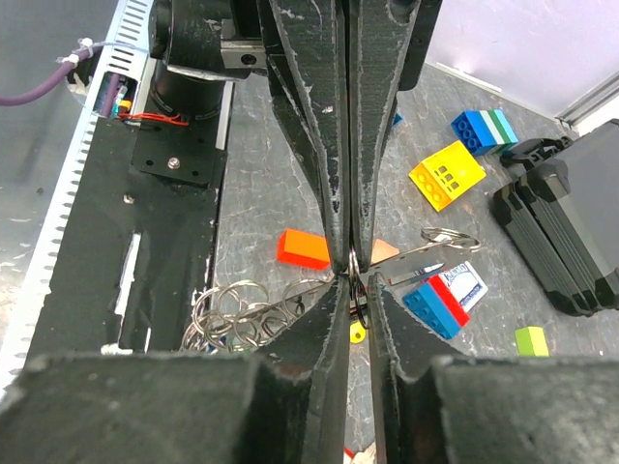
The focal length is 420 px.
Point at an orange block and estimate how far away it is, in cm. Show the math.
Location: (301, 246)
Edge pixels: (301, 265), (308, 233)
Apparent size = √((308 - 301)² + (265 - 233)²) = 33 px
Actual size ≈ 3.2 cm
Depth = focal length · actual size / apparent size = 420 · 3.2 / 33 = 40.7 cm
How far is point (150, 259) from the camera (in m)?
0.35
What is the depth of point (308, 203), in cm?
46.0
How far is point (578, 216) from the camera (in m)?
0.53
